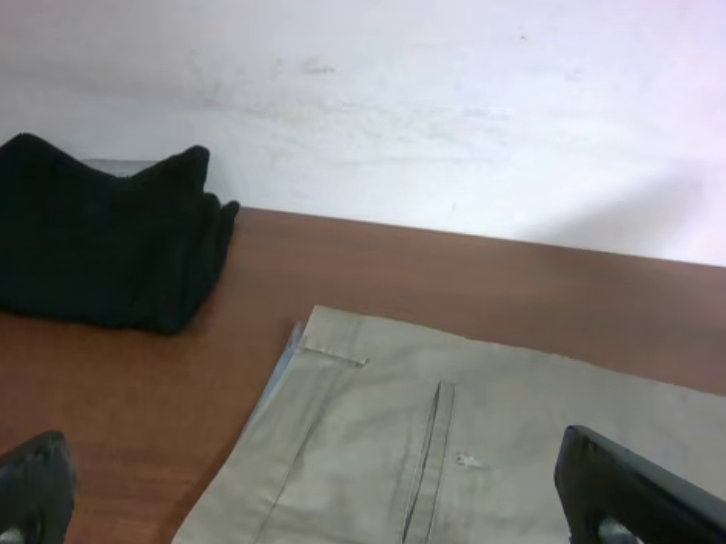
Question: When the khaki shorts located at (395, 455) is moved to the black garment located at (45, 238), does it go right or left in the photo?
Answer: left

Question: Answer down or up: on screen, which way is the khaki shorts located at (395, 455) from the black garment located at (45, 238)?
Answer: down

